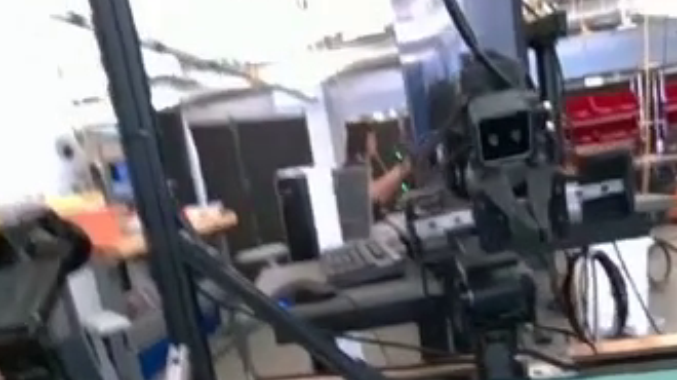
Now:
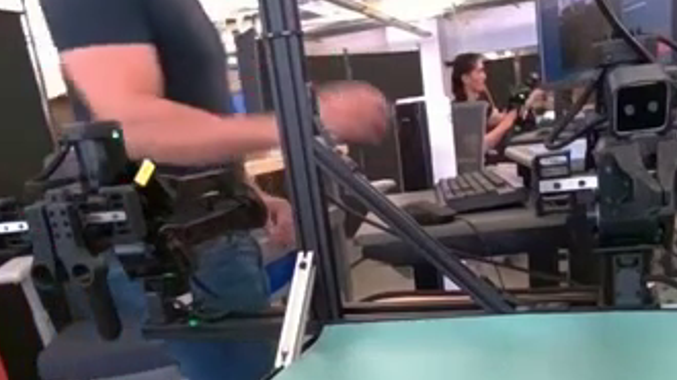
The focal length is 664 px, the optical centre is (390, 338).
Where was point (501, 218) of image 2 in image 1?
[380, 292]
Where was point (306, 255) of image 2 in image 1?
[178, 349]
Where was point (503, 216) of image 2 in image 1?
[383, 289]
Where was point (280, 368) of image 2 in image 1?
out of view
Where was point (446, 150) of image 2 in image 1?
[330, 221]
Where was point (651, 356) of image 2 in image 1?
out of view
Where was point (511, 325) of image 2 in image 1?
out of view
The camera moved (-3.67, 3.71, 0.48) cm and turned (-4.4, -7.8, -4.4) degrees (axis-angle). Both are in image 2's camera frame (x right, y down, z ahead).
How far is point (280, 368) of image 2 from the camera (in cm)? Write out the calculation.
Match in image 1: out of view, so can't triangulate
Depth ≈ 73.8 cm
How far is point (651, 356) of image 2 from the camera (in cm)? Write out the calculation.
Match in image 1: out of view, so can't triangulate
Depth ≈ 61.9 cm
